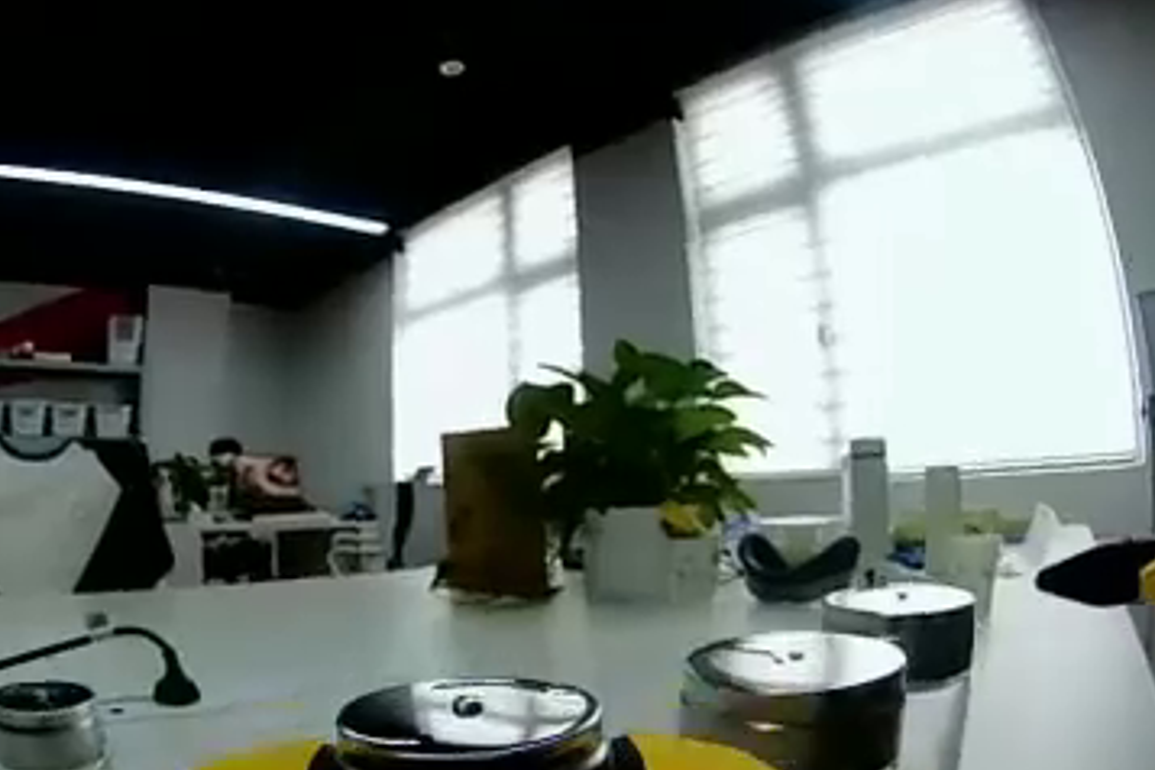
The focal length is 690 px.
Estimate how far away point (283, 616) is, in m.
0.837
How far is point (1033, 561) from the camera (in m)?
0.872
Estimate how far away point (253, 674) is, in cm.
54.6
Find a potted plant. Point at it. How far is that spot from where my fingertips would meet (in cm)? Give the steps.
Where the fingertips would meet: pixel (468, 709), depth ≈ 12.4 cm
Potted plant: pixel (635, 480), depth ≈ 90.5 cm
Forward = object depth - fingertip depth = 90.5 - 12.4 = 78.1 cm
Right of the fingertips ≈ 20.8 cm
Down from the fingertips ≈ -0.3 cm
Distance = sqrt(forward^2 + right^2 + down^2) = sqrt(78.1^2 + 20.8^2 + (-0.3)^2) = 80.8 cm
